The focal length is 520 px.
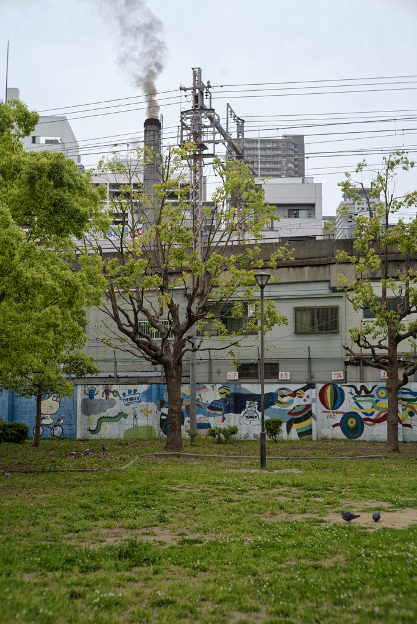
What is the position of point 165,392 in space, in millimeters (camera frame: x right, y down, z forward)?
(-2068, 3858, 25141)

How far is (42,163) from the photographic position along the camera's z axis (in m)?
11.6

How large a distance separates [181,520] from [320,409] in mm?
15641

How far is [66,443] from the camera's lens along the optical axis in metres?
23.2

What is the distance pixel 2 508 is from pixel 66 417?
1601 centimetres

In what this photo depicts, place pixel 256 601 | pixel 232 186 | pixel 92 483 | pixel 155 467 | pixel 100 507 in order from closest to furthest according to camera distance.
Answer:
pixel 256 601
pixel 100 507
pixel 92 483
pixel 155 467
pixel 232 186

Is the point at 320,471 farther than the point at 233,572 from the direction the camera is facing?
Yes

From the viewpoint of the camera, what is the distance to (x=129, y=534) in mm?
8141

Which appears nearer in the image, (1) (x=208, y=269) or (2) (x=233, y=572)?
(2) (x=233, y=572)

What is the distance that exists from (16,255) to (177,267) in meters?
18.0

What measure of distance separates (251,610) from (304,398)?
19.1 meters

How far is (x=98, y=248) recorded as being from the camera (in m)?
19.2

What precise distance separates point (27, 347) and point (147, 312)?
252 inches

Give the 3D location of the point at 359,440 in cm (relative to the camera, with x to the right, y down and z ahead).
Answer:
(665, 566, 2292)

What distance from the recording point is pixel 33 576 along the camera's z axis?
19.5 ft

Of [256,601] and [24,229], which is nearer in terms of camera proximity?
[256,601]

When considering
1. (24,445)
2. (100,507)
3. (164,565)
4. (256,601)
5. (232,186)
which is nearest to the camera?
(256,601)

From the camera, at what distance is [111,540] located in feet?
25.5

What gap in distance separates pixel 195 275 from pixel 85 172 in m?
4.91

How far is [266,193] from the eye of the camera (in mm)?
59406

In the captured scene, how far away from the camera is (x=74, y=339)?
1521 centimetres

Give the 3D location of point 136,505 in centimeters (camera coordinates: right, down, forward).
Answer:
(-140, 376, 1014)

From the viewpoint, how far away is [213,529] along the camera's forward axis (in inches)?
328
